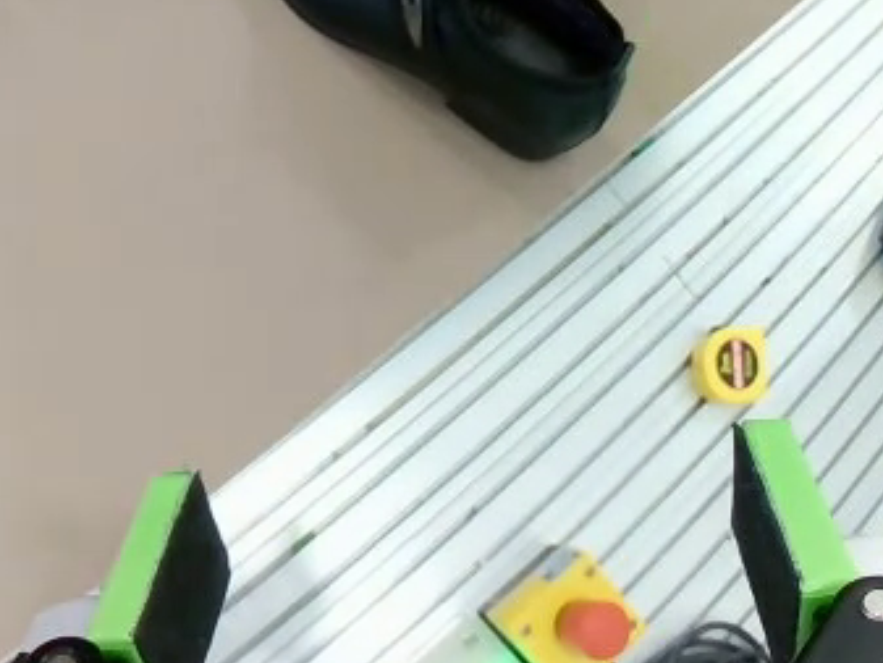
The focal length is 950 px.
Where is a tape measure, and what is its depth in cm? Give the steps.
Pixel: (732, 362)
Endpoints: (728, 328), (728, 404)
Apparent size = 404 − 328 = 76 px
Physical size ≈ 5.8 cm
Depth = focal length × physical size / apparent size = 950 × 5.8 / 76 = 72.5 cm
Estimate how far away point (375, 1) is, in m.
0.501
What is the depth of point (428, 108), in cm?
55.0
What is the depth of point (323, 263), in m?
0.506
